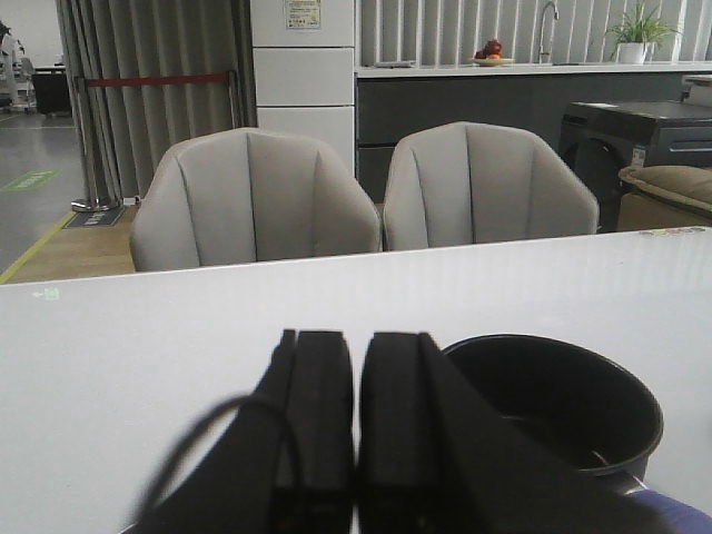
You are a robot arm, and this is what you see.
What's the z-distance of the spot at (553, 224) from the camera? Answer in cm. about 116.4 cm
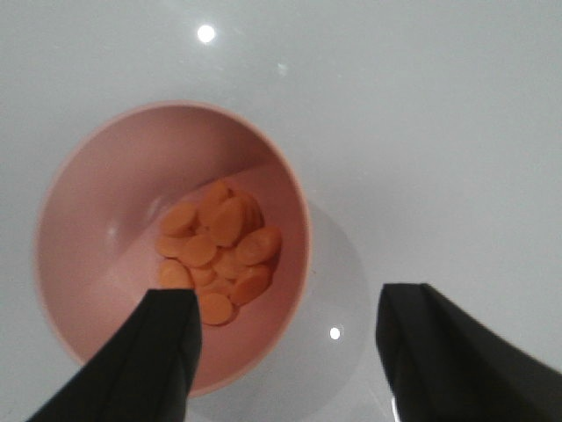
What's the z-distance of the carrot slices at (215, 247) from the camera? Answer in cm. about 23.6 cm
